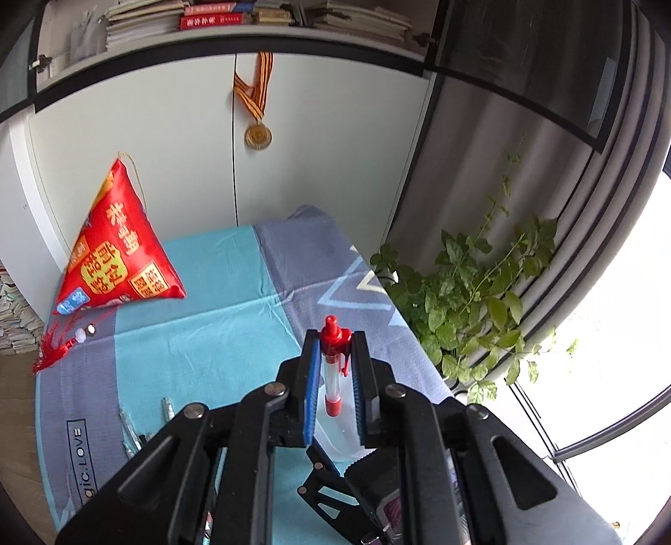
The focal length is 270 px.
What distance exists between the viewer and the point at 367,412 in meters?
0.071

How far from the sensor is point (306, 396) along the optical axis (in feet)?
0.250

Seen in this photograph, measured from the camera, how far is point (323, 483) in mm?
164

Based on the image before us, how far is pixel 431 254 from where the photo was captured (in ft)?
2.807

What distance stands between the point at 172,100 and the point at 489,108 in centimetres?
74.2

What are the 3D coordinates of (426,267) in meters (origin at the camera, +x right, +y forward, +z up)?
(0.318, 0.895, 0.018)

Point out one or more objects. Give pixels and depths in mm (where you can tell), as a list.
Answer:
- translucent plastic bin [338,426]: 250 mm
- red gel pen [332,366]

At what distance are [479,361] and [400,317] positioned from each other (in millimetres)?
415

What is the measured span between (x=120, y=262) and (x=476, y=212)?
79.1 centimetres

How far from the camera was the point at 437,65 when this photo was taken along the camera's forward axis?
521 millimetres

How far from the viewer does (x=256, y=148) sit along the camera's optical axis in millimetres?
533

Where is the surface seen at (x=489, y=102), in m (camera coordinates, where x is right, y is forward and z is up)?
(0.397, 0.495, 0.442)

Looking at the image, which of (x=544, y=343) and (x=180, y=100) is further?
(x=544, y=343)

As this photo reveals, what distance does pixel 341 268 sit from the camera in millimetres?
417

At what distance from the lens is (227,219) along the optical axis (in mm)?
646

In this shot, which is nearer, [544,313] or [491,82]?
[491,82]

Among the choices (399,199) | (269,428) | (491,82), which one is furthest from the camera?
(399,199)

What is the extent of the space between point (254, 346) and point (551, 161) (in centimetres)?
70.5
